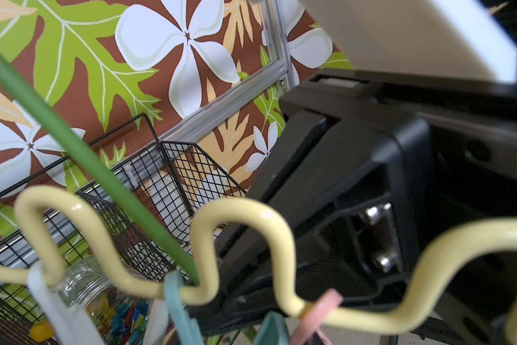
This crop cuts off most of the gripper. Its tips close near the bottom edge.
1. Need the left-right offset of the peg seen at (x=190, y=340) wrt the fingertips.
0.7 inches left, approximately.
